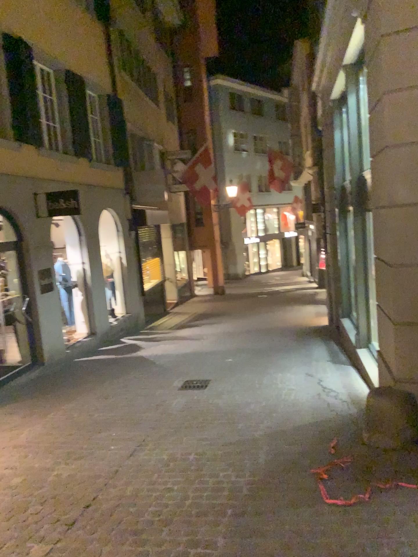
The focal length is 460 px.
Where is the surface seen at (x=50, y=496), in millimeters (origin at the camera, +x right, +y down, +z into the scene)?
(-1157, 1639, 3389)

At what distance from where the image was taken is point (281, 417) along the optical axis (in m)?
4.57

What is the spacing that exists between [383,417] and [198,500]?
1.58 m

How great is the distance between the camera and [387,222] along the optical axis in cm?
357

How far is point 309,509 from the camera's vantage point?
287cm

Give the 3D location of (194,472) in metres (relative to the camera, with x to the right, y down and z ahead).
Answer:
(-0.11, 1.54, 3.57)

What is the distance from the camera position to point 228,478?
11.2 ft

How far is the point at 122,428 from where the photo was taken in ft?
15.2

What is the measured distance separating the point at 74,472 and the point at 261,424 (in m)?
1.75

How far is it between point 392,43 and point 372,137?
68 cm

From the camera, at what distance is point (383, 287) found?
3.71 meters

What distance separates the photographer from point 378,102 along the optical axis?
11.9ft

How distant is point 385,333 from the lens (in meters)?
3.74

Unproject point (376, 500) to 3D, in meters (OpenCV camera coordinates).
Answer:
(1.05, 1.42, 2.87)

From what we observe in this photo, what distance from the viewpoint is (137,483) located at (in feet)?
11.4
